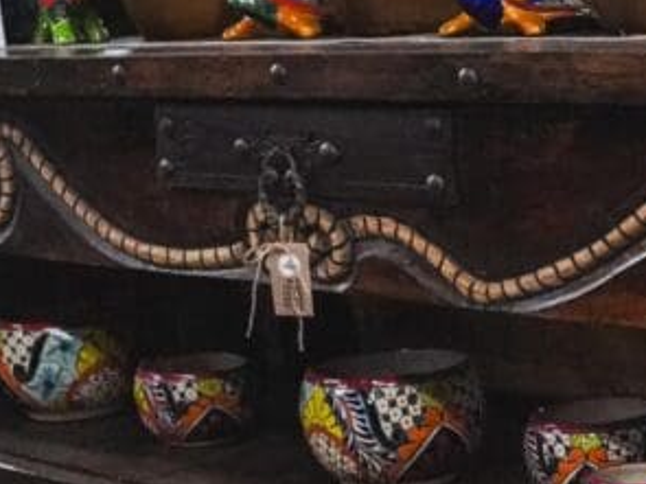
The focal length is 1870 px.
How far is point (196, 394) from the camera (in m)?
2.479
